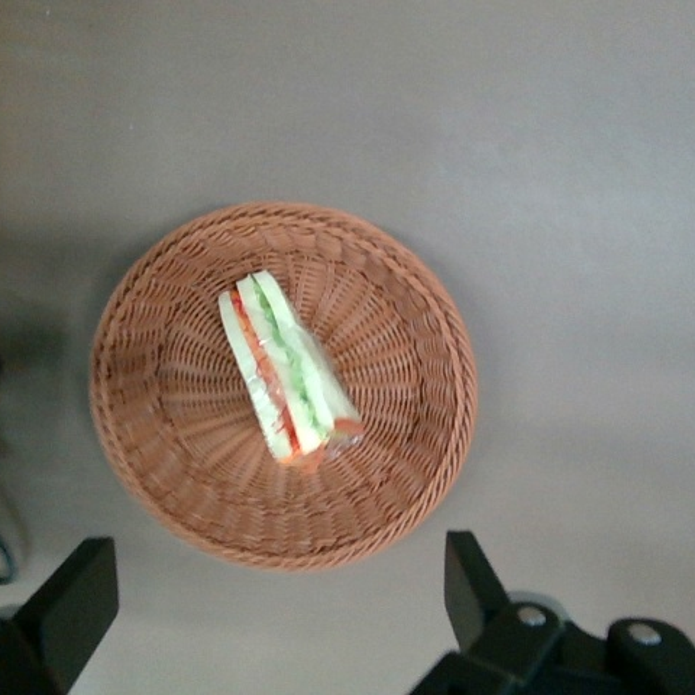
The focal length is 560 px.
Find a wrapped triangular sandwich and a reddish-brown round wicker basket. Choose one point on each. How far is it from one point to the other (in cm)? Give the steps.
Wrapped triangular sandwich: at (284, 367), depth ≈ 37.8 cm
Reddish-brown round wicker basket: at (167, 478), depth ≈ 46.6 cm
Gap across the image ≈ 14.5 cm
Depth gap = 46.6 - 37.8 = 8.8 cm
Distance = sqrt(gap across the image^2 + depth gap^2) = sqrt(14.5^2 + 8.8^2) = 17.0 cm
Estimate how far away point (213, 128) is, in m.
0.426
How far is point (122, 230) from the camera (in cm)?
44.5
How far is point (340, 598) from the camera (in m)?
0.534
